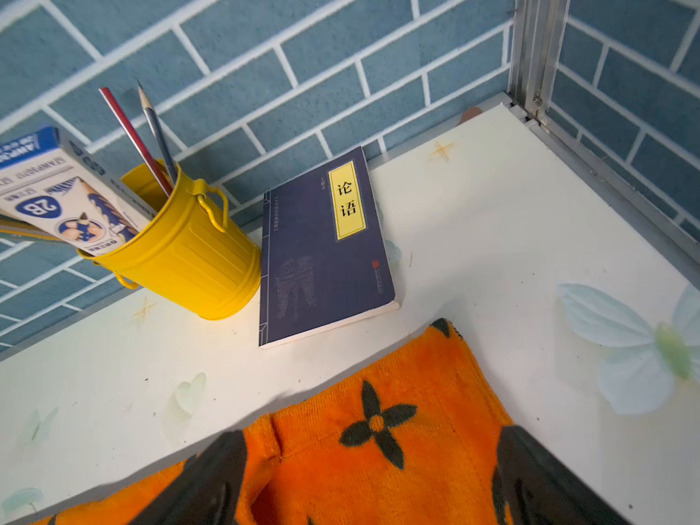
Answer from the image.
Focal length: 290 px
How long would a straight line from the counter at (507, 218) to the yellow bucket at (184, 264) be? Around 27.7 centimetres.
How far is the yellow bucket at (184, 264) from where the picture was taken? Roughly 25.0 centimetres.
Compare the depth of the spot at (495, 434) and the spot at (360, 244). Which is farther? That's the spot at (360, 244).
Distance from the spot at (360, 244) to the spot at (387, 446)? The distance is about 15.6 centimetres.
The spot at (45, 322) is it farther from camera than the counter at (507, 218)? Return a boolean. True
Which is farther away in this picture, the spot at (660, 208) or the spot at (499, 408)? The spot at (660, 208) sits farther back.
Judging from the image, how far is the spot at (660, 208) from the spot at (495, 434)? Around 25.7 centimetres.
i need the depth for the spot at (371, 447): The camera is 20.2 centimetres from the spot at (371, 447).
